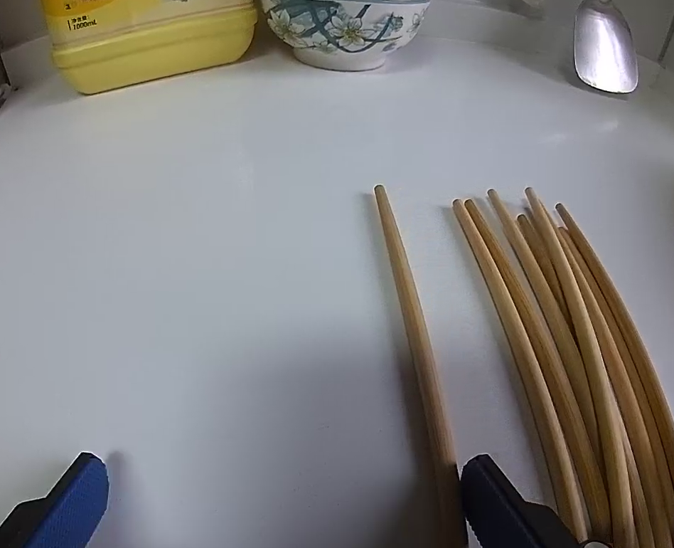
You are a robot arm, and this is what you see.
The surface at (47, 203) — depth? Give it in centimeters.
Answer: About 17.3 centimeters.
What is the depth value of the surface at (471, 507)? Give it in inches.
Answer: About 3.9 inches.
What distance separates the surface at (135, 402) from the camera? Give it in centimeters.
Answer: About 11.6 centimeters.
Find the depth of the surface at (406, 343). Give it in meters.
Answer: About 0.141 meters.
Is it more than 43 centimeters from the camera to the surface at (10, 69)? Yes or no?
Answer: No.
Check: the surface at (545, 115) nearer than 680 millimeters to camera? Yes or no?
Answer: Yes.
